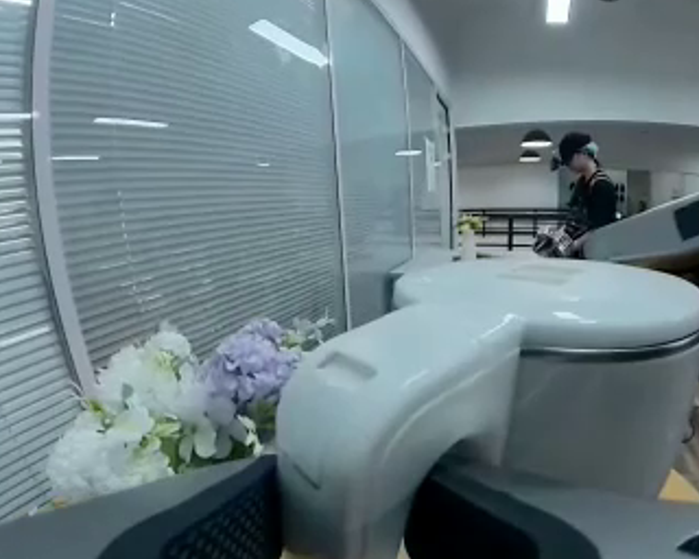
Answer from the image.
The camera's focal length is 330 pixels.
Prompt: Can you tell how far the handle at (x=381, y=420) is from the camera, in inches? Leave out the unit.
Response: 2.5

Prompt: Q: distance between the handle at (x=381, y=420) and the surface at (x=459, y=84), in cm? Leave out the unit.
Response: 408.3

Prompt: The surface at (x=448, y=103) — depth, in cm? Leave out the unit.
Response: 321.4

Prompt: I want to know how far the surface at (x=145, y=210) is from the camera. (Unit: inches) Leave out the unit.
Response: 23.9

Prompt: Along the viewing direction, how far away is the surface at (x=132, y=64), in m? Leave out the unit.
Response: 0.533

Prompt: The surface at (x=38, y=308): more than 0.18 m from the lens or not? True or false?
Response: true

